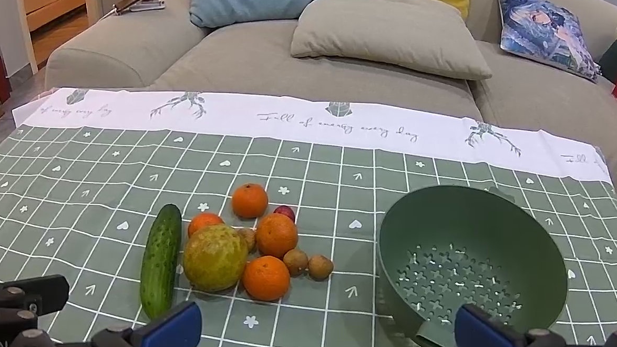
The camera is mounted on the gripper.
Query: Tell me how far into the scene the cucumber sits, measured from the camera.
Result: It's roughly 374 mm from the lens.
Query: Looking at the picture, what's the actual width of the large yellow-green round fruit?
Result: Close to 61 mm.
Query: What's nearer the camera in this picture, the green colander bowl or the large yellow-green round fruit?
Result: It looks like the large yellow-green round fruit is nearer.
